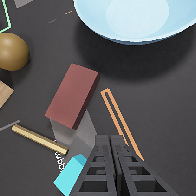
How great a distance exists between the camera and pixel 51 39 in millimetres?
188

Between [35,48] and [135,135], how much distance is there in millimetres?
168

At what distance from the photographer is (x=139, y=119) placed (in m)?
0.142

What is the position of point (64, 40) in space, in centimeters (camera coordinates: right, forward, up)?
(-4.4, 18.5, 7.6)

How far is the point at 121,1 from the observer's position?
0.598 feet

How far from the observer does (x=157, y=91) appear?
0.483ft

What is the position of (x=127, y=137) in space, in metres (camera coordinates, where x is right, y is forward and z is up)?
(0.028, 0.139, -0.039)

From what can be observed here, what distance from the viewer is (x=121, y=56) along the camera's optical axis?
0.165 metres

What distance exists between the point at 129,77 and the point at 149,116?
1.83 inches

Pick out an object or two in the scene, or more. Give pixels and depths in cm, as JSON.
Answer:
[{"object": "bowl", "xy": [141, 11], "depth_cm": 17.3}, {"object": "ball", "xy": [8, 51], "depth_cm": 14.7}, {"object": "cube", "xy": [70, 174], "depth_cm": 11.4}, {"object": "block", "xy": [73, 96], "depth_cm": 14.2}]

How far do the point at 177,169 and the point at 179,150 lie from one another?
16 mm

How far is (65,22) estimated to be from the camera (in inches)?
7.60

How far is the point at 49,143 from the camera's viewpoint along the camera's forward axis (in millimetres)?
142

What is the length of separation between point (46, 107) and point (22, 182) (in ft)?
0.266

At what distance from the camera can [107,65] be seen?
0.165 meters
